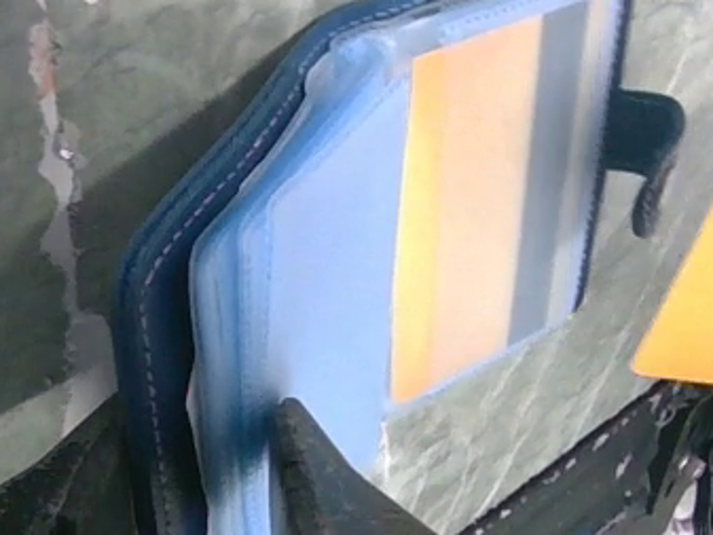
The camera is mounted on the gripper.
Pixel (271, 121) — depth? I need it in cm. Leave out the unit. 14.1
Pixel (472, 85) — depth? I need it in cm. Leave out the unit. 17.7
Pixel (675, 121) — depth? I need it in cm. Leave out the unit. 21.8
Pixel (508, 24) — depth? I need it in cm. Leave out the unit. 17.8
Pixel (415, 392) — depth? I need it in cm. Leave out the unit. 20.8
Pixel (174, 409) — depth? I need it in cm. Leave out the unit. 13.1
